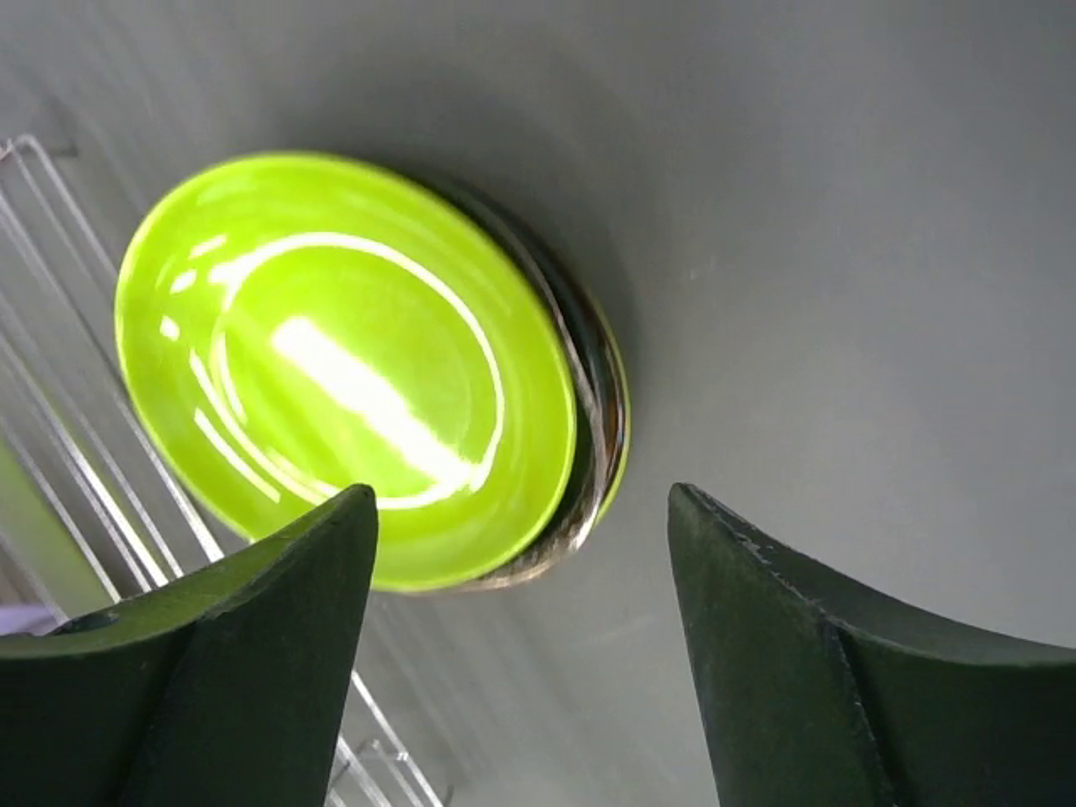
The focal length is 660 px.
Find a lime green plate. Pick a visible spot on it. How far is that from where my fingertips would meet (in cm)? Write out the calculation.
Where the fingertips would meet: at (521, 498), depth ≈ 14.9 cm
Lime green plate: at (327, 335), depth ≈ 21.4 cm
Forward = object depth − fingertip depth = 21.4 − 14.9 = 6.5 cm
Right of the fingertips ≈ -6.5 cm
Down from the fingertips ≈ -4.4 cm
Total distance = √(forward² + right² + down²) = √(6.5² + (-6.5)² + (-4.4)²) = 10.2 cm
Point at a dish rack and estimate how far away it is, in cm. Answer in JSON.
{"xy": [118, 530], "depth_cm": 36.3}
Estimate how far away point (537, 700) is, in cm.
30.5
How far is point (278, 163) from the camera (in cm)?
17.1
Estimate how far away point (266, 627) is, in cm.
8.7
